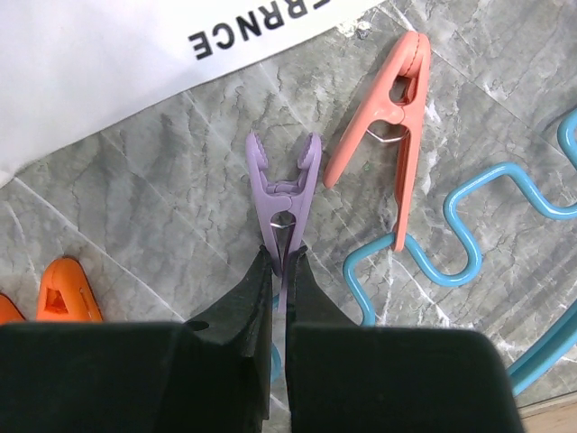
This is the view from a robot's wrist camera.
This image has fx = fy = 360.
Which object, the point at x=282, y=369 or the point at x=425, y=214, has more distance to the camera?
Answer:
the point at x=425, y=214
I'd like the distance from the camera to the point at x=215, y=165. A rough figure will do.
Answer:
0.14 m
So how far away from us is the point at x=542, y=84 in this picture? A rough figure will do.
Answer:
0.13 m
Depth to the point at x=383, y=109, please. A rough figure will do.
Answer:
0.12 m
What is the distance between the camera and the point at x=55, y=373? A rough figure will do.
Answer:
0.03 m
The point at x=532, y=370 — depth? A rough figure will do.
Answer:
0.15 m
